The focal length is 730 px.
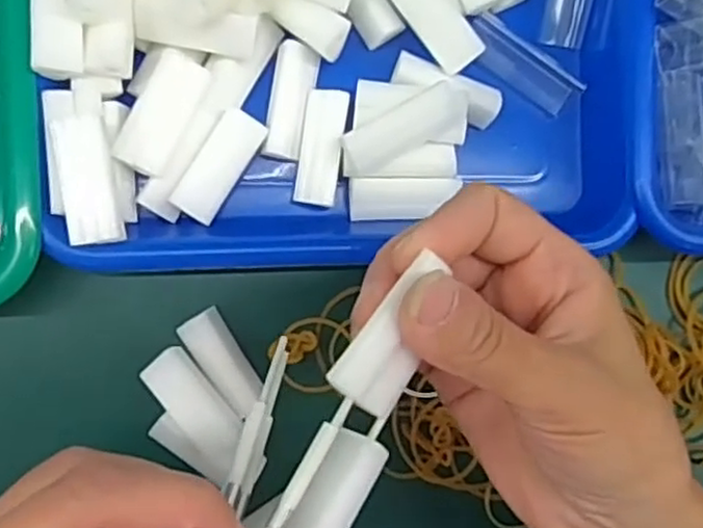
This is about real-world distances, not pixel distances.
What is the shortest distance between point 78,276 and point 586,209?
215mm

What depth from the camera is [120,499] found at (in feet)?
0.578

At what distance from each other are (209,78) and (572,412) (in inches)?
7.05

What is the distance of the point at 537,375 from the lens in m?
0.196

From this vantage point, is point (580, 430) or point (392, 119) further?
point (392, 119)

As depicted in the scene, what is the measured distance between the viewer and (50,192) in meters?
0.261

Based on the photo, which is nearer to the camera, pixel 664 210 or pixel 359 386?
pixel 359 386

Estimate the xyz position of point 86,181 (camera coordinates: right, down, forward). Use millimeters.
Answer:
(-92, -29, 253)

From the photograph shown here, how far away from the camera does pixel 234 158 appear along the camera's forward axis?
28.3cm

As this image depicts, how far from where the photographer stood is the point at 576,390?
0.198 meters

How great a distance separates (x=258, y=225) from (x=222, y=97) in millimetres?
53

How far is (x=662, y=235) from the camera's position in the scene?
0.970ft

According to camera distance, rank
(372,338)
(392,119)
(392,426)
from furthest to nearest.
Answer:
(392,426), (392,119), (372,338)

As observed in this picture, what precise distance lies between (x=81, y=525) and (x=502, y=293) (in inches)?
5.35

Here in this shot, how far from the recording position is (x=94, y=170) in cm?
25.2

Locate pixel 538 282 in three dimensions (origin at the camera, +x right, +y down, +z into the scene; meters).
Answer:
(0.057, 0.006, 0.224)

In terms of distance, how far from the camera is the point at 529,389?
0.195m

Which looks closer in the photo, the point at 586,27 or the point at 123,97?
the point at 123,97

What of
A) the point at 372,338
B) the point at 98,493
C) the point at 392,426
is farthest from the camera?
the point at 392,426

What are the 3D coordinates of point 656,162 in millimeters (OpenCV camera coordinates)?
(124, -41, 295)

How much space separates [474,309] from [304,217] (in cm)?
12.3

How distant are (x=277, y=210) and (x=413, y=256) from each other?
0.115 meters

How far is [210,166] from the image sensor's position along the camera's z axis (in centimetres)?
28.1
